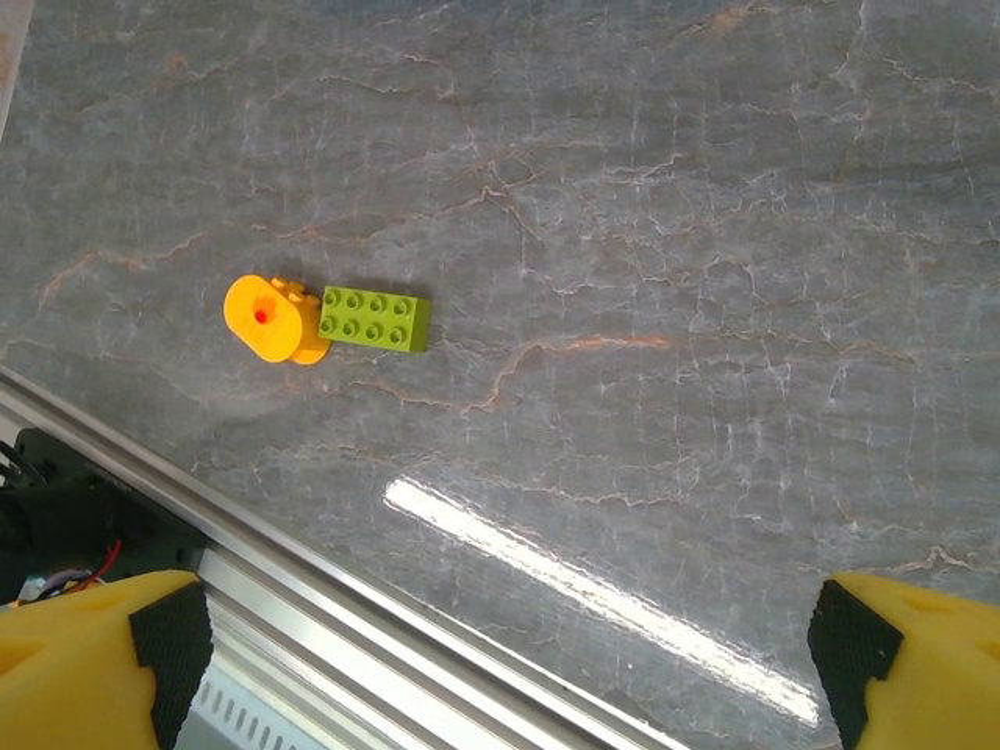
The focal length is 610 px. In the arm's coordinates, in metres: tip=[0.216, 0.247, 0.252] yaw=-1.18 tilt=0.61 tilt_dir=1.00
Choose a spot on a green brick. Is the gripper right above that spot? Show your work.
Green brick: pixel (372, 319)
Going straight down, the gripper lands at: (677, 454)
Error right in the picture ~ -0.169 m
Error up in the picture ~ 0.075 m
Picture right, in the arm's axes = (cos(yaw), sin(yaw)) = (cos(-1.18), sin(-1.18)) = (0.381, -0.925)
Picture up, in the arm's axes = (-sin(yaw), cos(yaw)) = (0.925, 0.381)
Move = error right * picture right + error up * picture up = -0.169 * (0.381, -0.925) + 0.075 * (0.925, 0.381) = (0.005, 0.185) m
New position = tip + move = (0.216, 0.247) + (0.005, 0.185) = (0.221, 0.432) m
Distance to move = sqrt(0.005**2 + 0.185**2) = 0.185 m
Lined up (within 0.02 m)? 0.185 >= 0.02, so no
